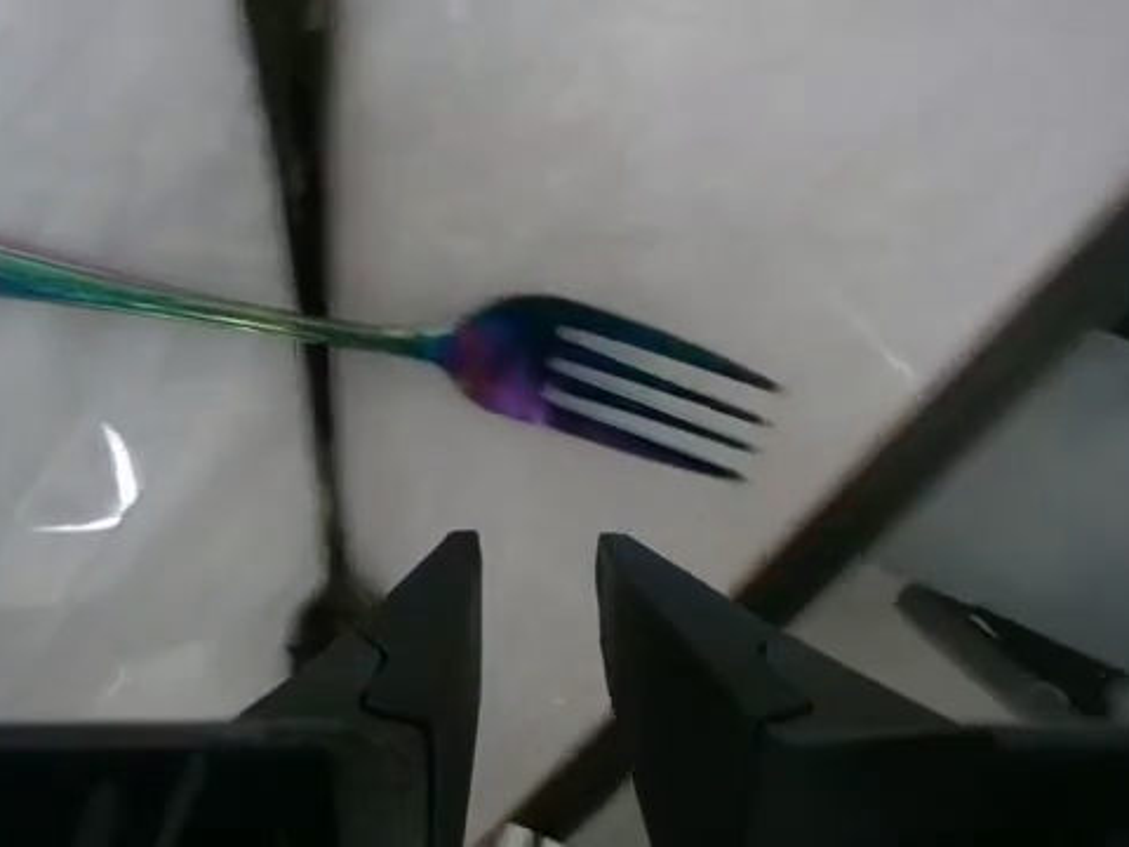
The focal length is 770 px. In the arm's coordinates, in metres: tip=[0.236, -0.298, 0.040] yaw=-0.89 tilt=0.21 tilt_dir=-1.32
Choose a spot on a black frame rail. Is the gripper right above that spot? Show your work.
Black frame rail: at (304, 231)
Where the gripper would land: (483, 439)
Error right in the picture ≈ -0.030 m
Error up in the picture ≈ 0.041 m
Picture right, in the arm's axes = (cos(yaw), sin(yaw)) = (cos(-0.89), sin(-0.89)) = (0.629, -0.777)
Picture up, in the arm's axes = (-sin(yaw), cos(yaw)) = (0.777, 0.629)
Move = error right * picture right + error up * picture up = -0.030 * (0.629, -0.777) + 0.041 * (0.777, 0.629) = (0.013, 0.049) m
Goal = tip + move = (0.236, -0.298) + (0.013, 0.049) = (0.249, -0.249) m
Length of the move = sqrt(0.013^2 + 0.049^2) = 0.051 m
Lined up (within 0.02 m)? 0.051 >= 0.02, so no
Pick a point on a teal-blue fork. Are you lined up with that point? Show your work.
Teal-blue fork: at (608, 389)
Where the gripper would land: (483, 439)
Error right in the picture ≈ 0.025 m
Error up in the picture ≈ 0.010 m
Picture right, in the arm's axes = (cos(yaw), sin(yaw)) = (cos(-0.89), sin(-0.89)) = (0.629, -0.777)
Picture up, in the arm's axes = (-sin(yaw), cos(yaw)) = (0.777, 0.629)
Move = error right * picture right + error up * picture up = 0.025 * (0.629, -0.777) + 0.010 * (0.777, 0.629) = (0.023, -0.013) m
Goal = tip + move = (0.236, -0.298) + (0.023, -0.013) = (0.259, -0.311) m
Length of the move = sqrt(0.023^2 + (-0.013)^2) = 0.026 m
Lined up (within 0.02 m)? 0.026 >= 0.02, so no
